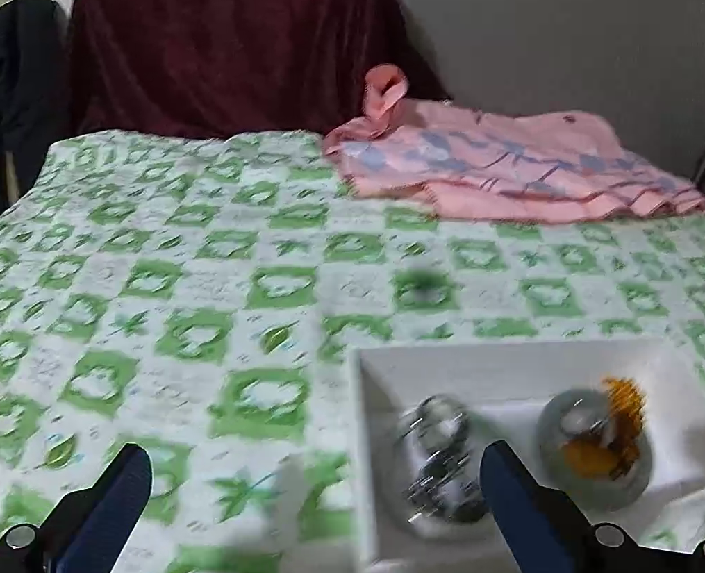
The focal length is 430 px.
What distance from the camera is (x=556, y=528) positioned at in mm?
70

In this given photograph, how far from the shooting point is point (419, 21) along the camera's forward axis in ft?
2.040

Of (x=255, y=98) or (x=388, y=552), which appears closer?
(x=388, y=552)

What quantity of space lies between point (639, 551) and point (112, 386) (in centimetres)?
23.4

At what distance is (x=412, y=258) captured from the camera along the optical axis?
12.18 inches

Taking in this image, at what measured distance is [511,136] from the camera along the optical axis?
1.902 feet

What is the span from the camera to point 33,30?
493mm

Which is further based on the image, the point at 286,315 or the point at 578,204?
the point at 578,204

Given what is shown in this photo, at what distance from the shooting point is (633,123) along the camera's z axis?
0.682 metres

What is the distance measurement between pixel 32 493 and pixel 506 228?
384 millimetres

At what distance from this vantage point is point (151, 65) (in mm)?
472

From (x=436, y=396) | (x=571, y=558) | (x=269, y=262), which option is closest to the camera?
(x=571, y=558)

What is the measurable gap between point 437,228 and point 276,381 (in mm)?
198

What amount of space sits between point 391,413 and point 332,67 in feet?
1.431

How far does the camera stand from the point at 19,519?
128mm

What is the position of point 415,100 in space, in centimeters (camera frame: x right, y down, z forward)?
(10.4, -30.2, 64.3)

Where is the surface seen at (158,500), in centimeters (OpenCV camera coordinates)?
(-8.2, 9.0, 15.1)

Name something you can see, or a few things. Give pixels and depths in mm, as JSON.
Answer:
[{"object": "folded pink cloth", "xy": [510, 170], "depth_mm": 431}, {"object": "white jewelry box", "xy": [385, 358], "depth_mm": 180}]
